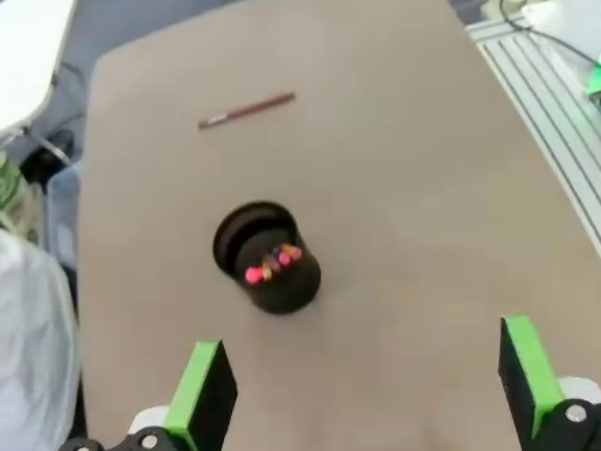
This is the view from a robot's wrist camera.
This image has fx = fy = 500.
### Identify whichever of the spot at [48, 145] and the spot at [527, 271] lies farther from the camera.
The spot at [48, 145].

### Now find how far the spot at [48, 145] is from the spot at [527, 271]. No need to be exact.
195 centimetres.

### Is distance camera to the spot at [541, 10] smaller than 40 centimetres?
No.

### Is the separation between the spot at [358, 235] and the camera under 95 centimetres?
Yes.

